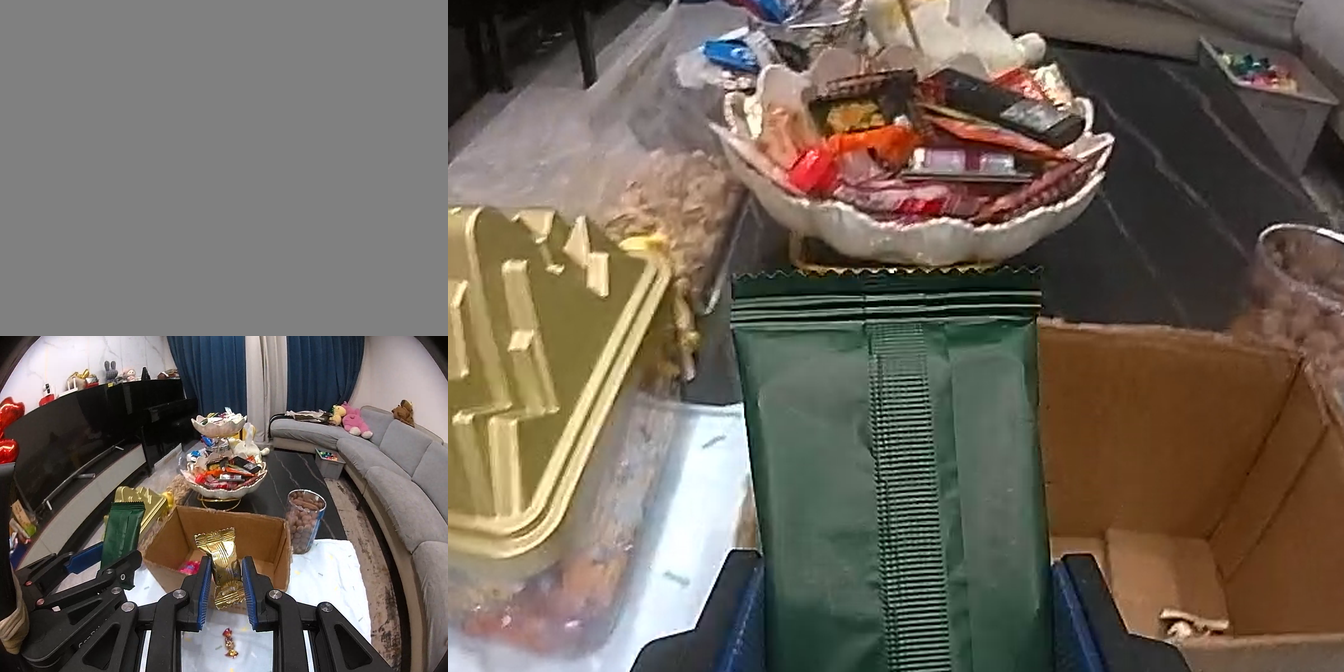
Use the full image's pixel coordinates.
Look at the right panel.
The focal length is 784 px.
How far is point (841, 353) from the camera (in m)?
0.127
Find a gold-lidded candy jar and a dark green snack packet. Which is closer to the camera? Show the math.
Gold-lidded candy jar: pixel (511, 401), depth ≈ 30.5 cm
Dark green snack packet: pixel (900, 527), depth ≈ 11.8 cm
Depths: 11.8 < 30.5
Closer: dark green snack packet
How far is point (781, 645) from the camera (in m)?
0.111
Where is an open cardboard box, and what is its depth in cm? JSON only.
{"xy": [1324, 489], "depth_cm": 29.8}
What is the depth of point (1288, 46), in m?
1.651
